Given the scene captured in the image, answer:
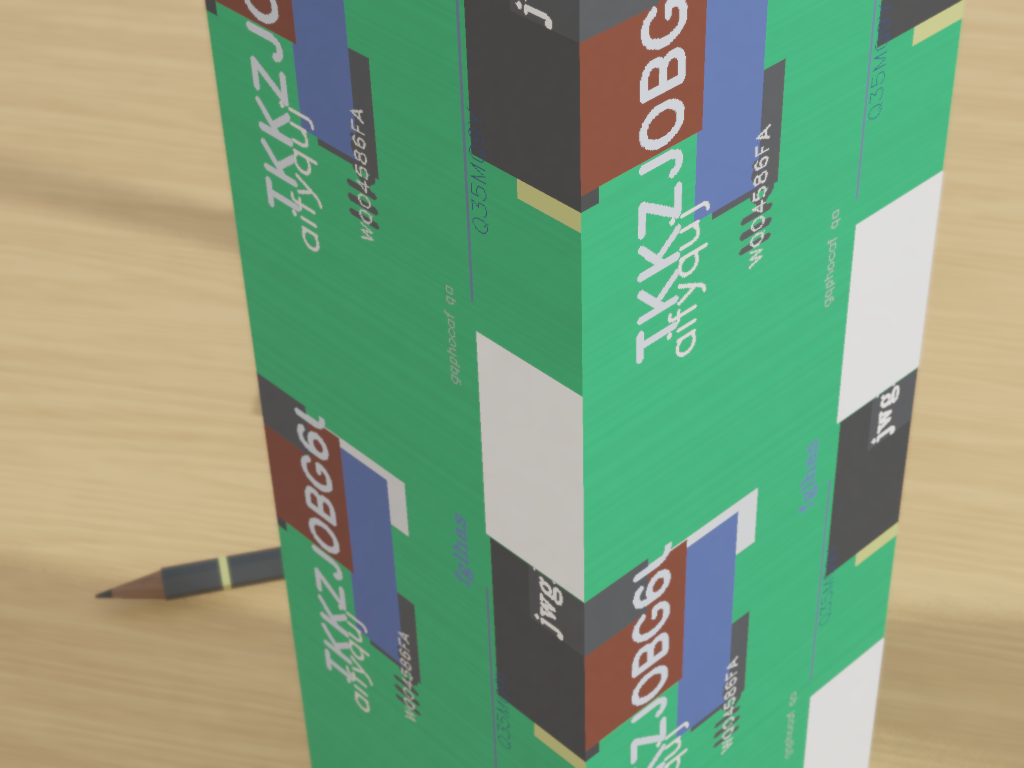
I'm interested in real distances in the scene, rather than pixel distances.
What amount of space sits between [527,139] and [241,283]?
0.329 metres

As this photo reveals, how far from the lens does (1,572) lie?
456mm

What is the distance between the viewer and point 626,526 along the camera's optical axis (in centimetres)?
26.3

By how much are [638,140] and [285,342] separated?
87 millimetres

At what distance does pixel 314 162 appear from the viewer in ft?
0.867

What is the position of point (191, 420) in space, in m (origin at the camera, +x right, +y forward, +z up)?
(-0.082, 0.499, -0.009)

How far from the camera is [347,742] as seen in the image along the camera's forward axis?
1.135 feet

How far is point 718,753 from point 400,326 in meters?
0.095

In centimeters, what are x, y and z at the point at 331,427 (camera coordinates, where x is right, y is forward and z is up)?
(-2.7, 29.6, -0.7)

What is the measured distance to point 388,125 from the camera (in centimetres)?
24.7

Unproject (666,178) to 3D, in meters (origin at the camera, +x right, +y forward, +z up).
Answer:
(0.019, 0.234, 0.025)

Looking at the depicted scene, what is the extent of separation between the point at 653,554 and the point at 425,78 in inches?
3.00

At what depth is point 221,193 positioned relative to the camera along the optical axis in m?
0.583

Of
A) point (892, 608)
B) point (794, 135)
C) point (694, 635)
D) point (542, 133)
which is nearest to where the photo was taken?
point (542, 133)

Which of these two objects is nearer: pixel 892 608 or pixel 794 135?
pixel 794 135

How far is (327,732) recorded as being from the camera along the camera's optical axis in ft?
1.151

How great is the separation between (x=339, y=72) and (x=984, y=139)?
1.263 ft

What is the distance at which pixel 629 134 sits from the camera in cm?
22.5

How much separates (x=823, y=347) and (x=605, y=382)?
48mm

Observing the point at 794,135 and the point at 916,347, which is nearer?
the point at 794,135

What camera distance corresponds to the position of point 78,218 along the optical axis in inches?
22.64

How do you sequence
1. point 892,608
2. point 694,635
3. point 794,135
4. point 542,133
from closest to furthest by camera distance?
point 542,133, point 794,135, point 694,635, point 892,608

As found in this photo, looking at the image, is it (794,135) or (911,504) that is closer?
(794,135)
